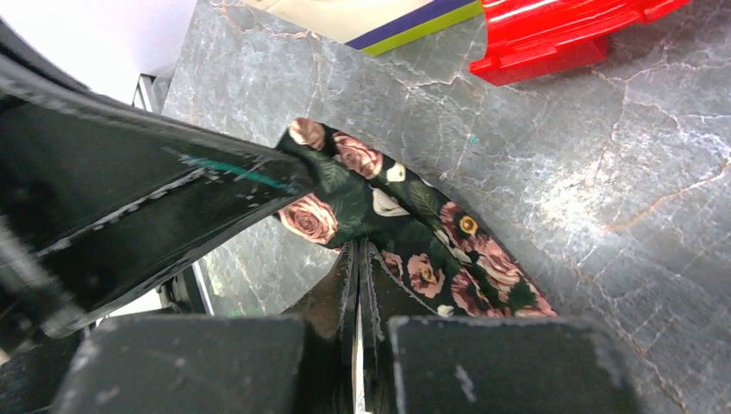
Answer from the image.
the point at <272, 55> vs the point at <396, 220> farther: point at <272, 55>
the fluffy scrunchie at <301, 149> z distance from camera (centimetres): Fluffy scrunchie not visible
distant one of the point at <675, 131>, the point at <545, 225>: point at <545, 225>
